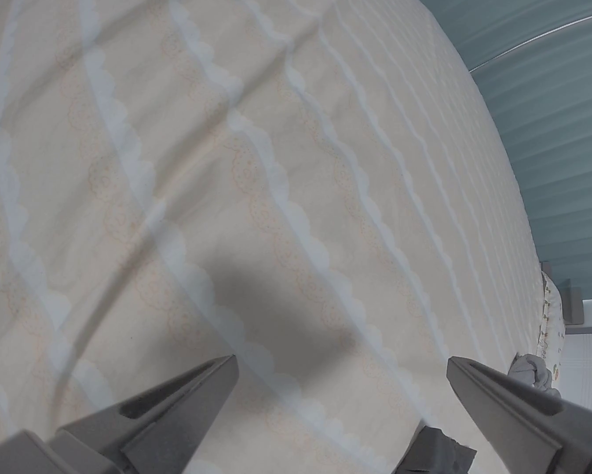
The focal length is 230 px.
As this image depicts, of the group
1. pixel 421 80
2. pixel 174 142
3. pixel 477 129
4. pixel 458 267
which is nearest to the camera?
pixel 174 142

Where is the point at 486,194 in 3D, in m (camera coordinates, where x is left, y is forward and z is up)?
(-0.412, 0.390, 0.102)

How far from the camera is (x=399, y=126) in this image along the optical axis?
249mm

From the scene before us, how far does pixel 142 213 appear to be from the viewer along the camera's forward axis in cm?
11.4

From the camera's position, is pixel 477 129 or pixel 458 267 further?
pixel 477 129

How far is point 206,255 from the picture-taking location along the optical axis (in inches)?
5.04

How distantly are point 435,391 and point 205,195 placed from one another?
11.62 inches

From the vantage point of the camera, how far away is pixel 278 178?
0.519 feet

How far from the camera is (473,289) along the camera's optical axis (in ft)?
0.907

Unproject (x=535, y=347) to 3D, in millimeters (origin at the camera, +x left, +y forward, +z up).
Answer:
(-924, 522, -432)

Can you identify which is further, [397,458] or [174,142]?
[397,458]

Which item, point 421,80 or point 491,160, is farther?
point 491,160

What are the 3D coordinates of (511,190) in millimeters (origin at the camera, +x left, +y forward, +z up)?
(-780, 600, 189)

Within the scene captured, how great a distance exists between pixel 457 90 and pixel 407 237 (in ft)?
1.889

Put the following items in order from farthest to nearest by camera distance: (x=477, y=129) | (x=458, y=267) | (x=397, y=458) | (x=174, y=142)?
(x=477, y=129) → (x=458, y=267) → (x=397, y=458) → (x=174, y=142)

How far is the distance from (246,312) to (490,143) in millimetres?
838

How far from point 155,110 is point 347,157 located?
5.93 inches

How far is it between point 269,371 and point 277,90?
20.6 centimetres

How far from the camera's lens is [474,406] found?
0.051 m

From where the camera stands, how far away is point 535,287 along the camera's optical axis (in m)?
0.624

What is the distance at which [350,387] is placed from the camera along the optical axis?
15.1 centimetres

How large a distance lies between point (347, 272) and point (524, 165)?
1.505 meters

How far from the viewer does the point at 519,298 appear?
0.444m
